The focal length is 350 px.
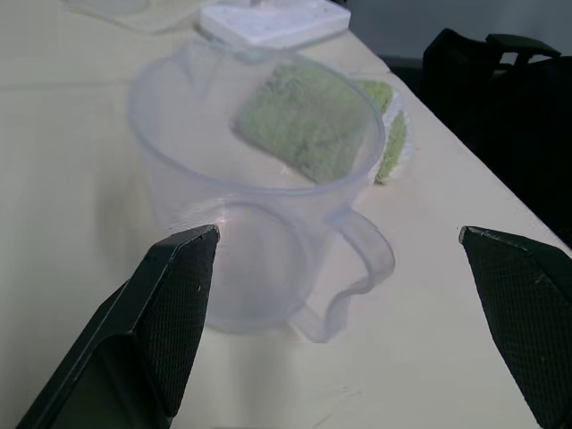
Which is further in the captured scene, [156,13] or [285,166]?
[156,13]

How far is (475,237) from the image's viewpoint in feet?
0.30

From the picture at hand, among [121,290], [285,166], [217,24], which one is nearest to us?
[121,290]

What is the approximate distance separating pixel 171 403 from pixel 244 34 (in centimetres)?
38.6

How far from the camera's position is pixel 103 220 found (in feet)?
0.68

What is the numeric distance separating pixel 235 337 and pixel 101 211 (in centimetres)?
11.0

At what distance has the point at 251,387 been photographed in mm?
164

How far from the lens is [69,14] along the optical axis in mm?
369

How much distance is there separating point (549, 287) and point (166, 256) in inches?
2.92

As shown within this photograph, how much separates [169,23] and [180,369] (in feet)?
1.41

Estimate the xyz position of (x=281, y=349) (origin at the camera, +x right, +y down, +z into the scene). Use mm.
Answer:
(-1, 68, 179)

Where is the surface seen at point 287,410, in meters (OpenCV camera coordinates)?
(0.002, 0.089, 0.160)

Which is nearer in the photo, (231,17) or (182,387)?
(182,387)

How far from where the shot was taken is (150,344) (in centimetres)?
6.0

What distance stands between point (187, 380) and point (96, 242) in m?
0.15

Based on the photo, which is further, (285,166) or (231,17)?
(231,17)

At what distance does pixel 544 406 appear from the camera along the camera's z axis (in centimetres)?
6.7

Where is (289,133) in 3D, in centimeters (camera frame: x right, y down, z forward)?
(0.4, -6.1, 27.1)

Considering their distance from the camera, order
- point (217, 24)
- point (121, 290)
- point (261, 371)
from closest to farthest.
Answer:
point (121, 290), point (261, 371), point (217, 24)

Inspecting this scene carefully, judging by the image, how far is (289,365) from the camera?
17.4 cm

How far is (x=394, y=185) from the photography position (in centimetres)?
27.1

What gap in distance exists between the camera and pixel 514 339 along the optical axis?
76mm

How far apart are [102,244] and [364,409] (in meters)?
0.16
